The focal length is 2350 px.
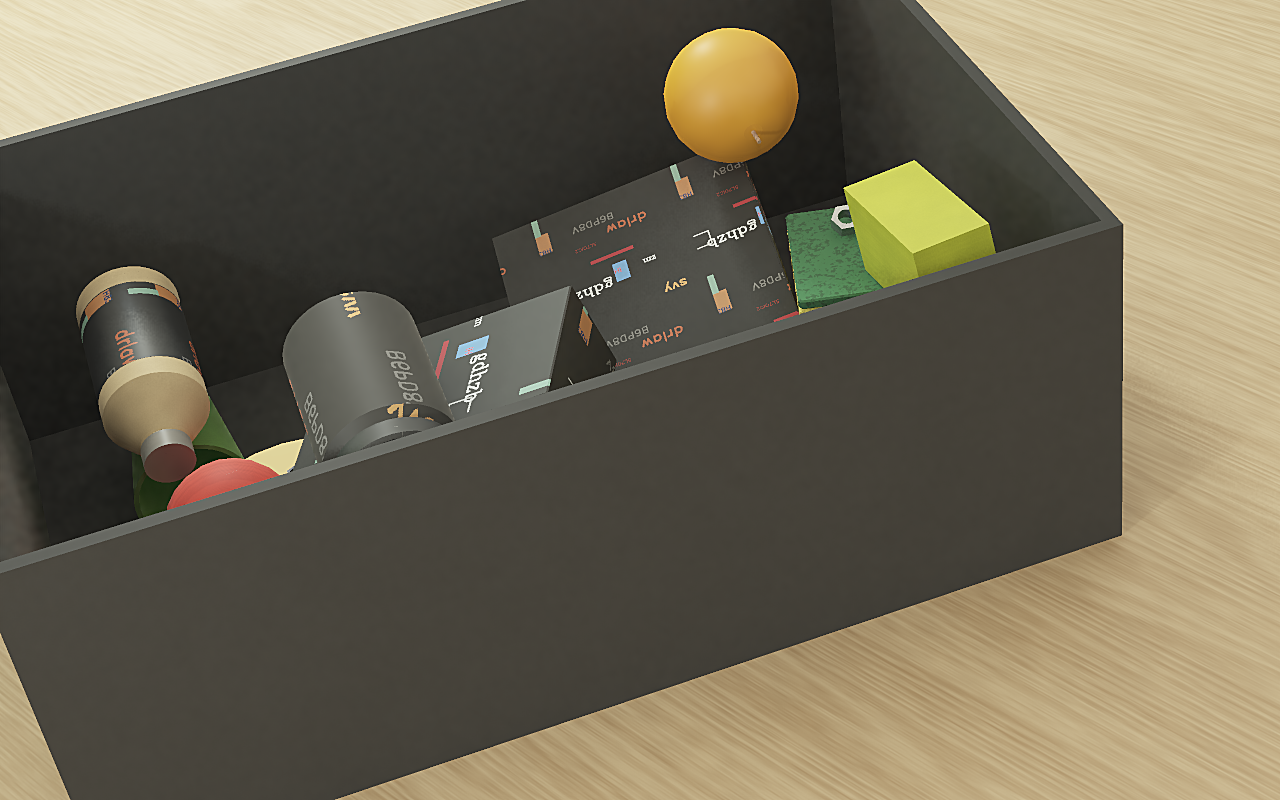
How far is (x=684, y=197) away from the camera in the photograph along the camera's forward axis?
145.2cm

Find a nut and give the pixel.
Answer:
[839,225]

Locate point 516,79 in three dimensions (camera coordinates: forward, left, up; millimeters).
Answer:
(1508, 79, 206)

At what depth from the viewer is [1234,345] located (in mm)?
1472

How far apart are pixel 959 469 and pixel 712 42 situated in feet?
1.016

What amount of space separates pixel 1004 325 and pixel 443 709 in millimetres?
362

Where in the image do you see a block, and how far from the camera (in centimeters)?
(913,225), 127.0 centimeters

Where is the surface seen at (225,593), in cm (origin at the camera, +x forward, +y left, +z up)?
(116.5, 20.6, -9.6)

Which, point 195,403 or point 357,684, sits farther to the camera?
point 195,403

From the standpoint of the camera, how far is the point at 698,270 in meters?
1.417

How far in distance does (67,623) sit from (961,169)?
59.2 centimetres

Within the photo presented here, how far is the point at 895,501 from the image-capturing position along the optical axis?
1.278 meters

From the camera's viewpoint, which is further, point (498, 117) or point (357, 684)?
point (498, 117)

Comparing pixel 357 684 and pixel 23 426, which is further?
pixel 23 426

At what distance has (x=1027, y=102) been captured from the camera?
1.714 meters

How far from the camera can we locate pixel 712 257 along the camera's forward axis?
1419mm

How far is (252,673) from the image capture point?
3.941ft

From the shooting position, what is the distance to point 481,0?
1.934 meters

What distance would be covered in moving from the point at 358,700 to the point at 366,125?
0.421 metres
